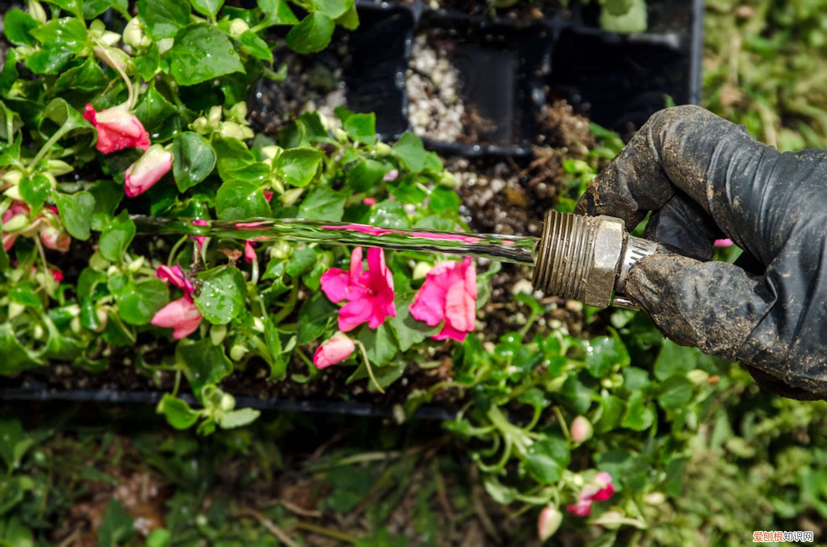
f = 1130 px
[request] How wide is the threaded hose coupling where the fingers would close on it (centimetres)?
[reply] 2.8
[request] I'm curious how wide the pink flower at pixel <448, 299> is. [centimetres]
[reply] 3.0
[request] the green leaf at pixel <202, 54>, width
[centimetres]
[reply] 2.6
[request] Estimate how far from the lens the green leaf at pixel <202, 54> is. [centimetres]
[reply] 42.2
